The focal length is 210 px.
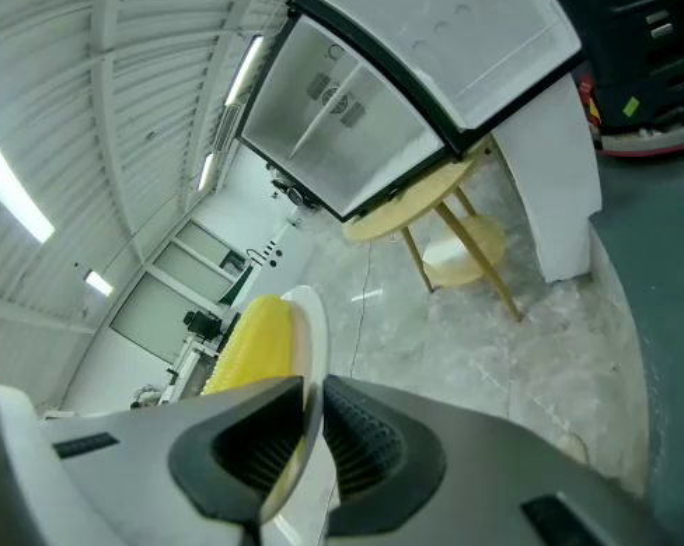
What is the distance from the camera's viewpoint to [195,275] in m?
4.474

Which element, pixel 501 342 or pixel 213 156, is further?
pixel 213 156

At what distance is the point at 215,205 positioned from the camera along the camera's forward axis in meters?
4.529

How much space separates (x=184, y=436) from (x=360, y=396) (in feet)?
0.224

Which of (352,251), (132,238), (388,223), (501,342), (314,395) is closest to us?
(314,395)

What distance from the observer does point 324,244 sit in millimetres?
3094

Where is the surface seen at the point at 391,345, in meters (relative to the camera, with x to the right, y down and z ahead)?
(0.293, 0.416, 1.186)

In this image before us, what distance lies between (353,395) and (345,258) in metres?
2.216

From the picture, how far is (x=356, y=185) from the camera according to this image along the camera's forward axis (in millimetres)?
756

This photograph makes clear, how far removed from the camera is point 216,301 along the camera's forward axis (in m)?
4.616

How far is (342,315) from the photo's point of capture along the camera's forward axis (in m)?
1.714

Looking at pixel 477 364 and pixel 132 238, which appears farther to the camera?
pixel 132 238

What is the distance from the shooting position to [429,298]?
118.1 centimetres

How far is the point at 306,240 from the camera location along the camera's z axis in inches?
129.07

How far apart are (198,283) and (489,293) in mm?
5496

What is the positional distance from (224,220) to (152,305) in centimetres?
273.5

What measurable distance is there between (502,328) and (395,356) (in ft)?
1.824

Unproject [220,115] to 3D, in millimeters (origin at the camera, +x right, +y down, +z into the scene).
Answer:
(-2186, -2998, 3066)

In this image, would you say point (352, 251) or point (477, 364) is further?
point (352, 251)

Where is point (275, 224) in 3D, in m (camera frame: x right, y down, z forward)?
(-1.606, -1.191, 4.930)

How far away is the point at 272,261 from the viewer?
2.897m

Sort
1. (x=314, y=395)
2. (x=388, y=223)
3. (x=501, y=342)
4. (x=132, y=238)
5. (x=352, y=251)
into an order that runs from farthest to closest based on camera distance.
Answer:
(x=132, y=238)
(x=352, y=251)
(x=501, y=342)
(x=388, y=223)
(x=314, y=395)

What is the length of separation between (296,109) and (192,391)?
219.0 cm
